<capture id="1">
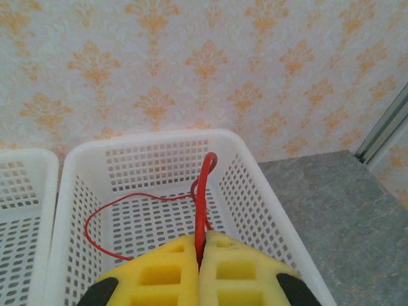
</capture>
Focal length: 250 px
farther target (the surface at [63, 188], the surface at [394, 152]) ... surface at [394, 152]
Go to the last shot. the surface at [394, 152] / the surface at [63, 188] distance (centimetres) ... 64.1
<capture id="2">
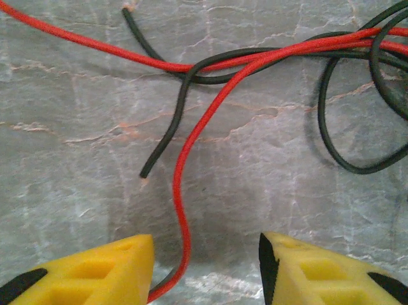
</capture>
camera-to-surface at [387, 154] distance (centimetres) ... 12.2
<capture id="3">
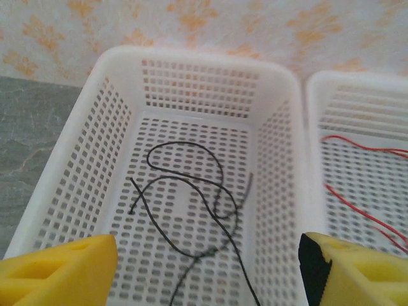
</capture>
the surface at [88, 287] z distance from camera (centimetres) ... 7.8
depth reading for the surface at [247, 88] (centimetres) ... 35.8
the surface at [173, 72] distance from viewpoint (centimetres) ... 35.5
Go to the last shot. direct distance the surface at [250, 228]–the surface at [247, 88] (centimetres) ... 19.2
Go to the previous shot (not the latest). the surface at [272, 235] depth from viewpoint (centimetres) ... 8.7
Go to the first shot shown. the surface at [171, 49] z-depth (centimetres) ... 31.3
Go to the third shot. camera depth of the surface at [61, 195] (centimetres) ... 25.6
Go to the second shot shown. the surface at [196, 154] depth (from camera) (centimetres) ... 11.5
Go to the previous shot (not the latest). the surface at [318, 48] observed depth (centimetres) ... 11.2
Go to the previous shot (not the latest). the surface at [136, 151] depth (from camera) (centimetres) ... 11.3
